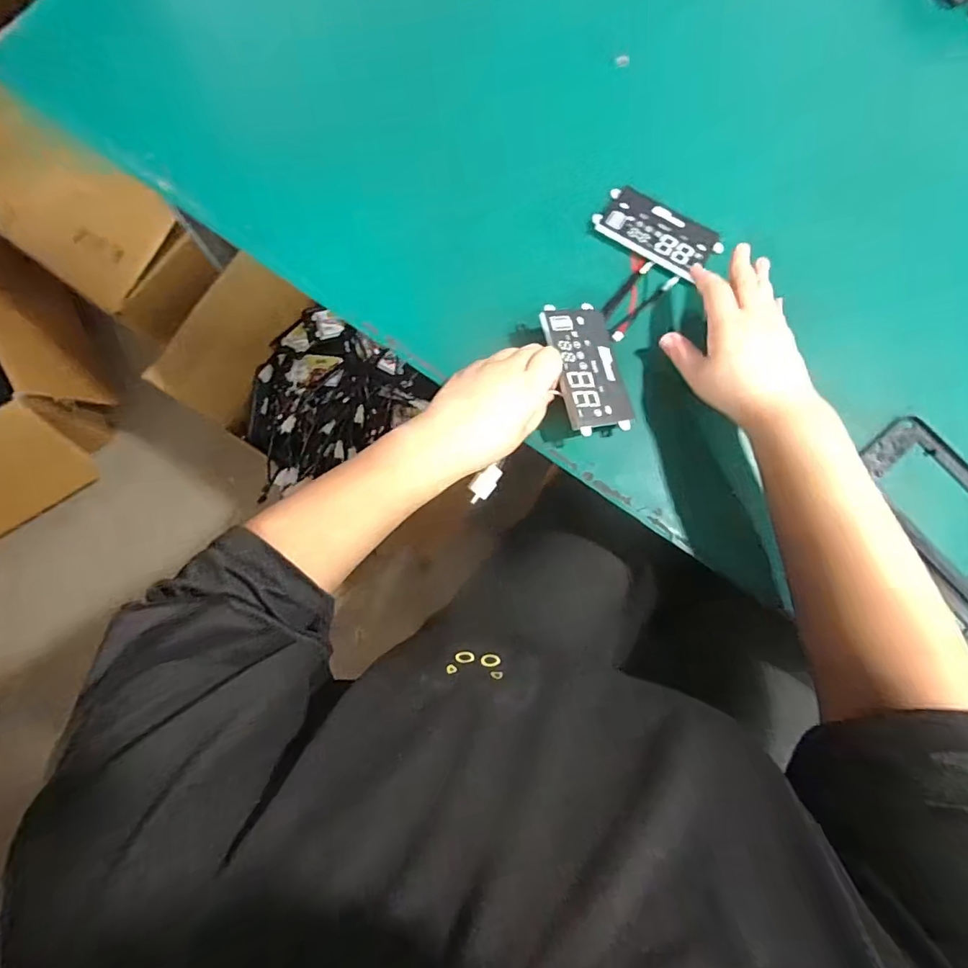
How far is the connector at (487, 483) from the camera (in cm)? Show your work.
Endpoints: (502, 462), (470, 502)
Actual size: about 4.3 cm
Size in pixels = sqrt((502 - 470)^2 + (502 - 462)^2) = 51 px
Focal length: about 500 px
Depth = focal length * actual size / size in pixels = 500 * 4.3 / 51 = 42.2 cm
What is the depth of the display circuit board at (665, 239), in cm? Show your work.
Endpoints: (610, 191), (723, 251)
Actual size: about 12.4 cm
Size in pixels = sqrt((723 - 610)^2 + (251 - 191)^2) = 128 px
Depth = focal length * actual size / size in pixels = 500 * 12.4 / 128 = 48.4 cm
